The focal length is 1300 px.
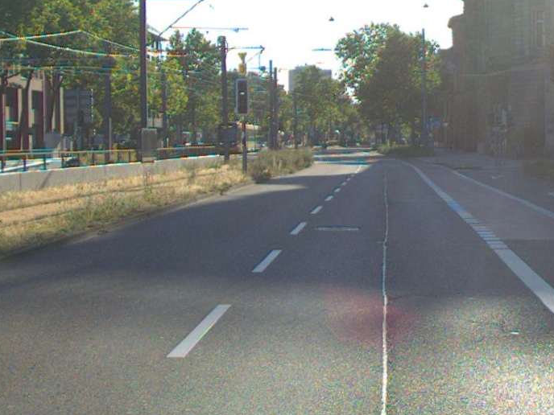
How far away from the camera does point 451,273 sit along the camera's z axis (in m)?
14.8

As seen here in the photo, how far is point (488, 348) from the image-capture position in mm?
9507

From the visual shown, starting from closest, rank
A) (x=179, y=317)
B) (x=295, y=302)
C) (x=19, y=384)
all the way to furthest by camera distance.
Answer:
(x=19, y=384), (x=179, y=317), (x=295, y=302)

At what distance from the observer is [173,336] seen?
10.4 m

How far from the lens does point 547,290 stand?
42.9ft

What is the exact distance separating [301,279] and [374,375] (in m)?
5.88

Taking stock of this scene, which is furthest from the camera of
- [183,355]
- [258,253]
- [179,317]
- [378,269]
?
[258,253]

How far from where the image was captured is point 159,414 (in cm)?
747

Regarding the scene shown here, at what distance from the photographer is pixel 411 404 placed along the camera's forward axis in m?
7.53

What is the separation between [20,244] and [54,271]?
2.23m

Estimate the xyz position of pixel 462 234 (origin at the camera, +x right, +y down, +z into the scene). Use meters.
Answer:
(2.94, 0.42, 20.55)

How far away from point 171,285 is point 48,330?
3013 millimetres

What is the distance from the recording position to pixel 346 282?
1395 centimetres

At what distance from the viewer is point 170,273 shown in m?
15.2

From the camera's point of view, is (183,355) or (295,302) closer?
(183,355)

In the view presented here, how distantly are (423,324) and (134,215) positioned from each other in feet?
44.7

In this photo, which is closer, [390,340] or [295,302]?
[390,340]

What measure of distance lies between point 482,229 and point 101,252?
7.04 meters

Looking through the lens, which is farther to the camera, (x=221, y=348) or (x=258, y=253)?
(x=258, y=253)

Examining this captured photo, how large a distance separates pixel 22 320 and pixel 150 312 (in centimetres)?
108

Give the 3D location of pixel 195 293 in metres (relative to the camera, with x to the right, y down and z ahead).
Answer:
(-0.80, 0.81, 13.20)

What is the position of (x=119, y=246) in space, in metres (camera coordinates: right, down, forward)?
(-2.16, 0.51, 18.69)

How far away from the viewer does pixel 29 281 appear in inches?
571
